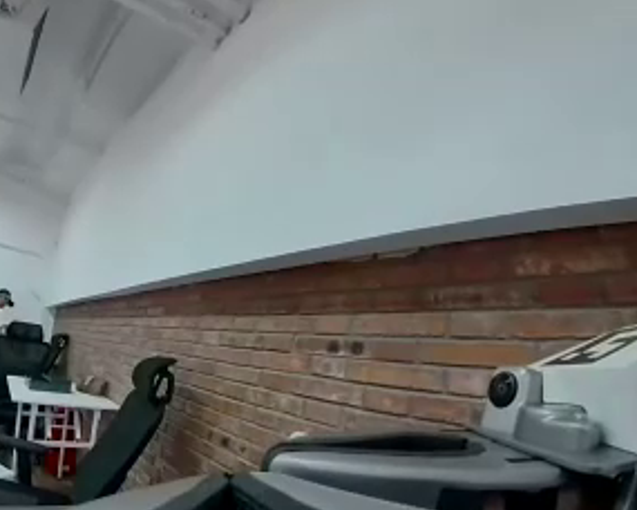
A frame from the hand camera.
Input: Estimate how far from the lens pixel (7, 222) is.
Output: 332.6 cm
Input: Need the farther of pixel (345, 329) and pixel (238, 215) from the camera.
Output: Pixel (238, 215)
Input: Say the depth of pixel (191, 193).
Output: 139.4 cm
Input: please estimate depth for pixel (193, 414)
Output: 115.4 cm
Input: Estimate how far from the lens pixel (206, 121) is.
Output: 151.2 cm
